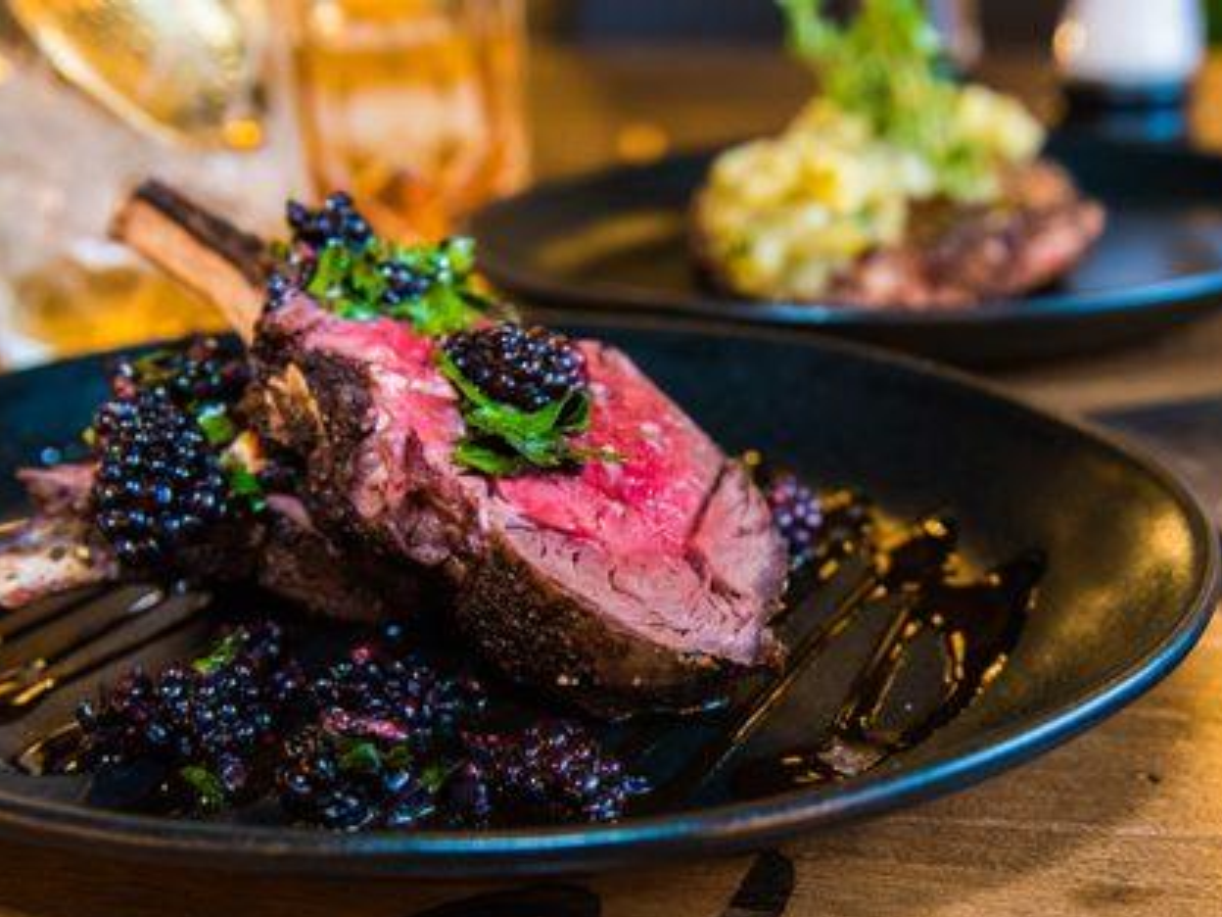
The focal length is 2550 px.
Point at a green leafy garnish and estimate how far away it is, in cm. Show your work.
Location: (371, 283)
Edges: (309, 274), (492, 301)
Apparent span = √((492 - 309)² + (301 - 274)²) = 185 px
Real span ≈ 3.4 cm
Depth = focal length × real span / apparent span = 2550 × 3.4 / 185 = 46.9 cm
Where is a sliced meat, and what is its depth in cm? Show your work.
Location: (515, 542)
Edges: (121, 224), (774, 653)
Apparent span = √((774 - 121)² + (653 - 224)²) = 781 px
Real span ≈ 13.6 cm
Depth = focal length × real span / apparent span = 2550 × 13.6 / 781 = 44.4 cm
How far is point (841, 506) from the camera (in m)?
0.510
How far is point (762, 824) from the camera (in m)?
0.365
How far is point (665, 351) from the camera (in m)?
0.539
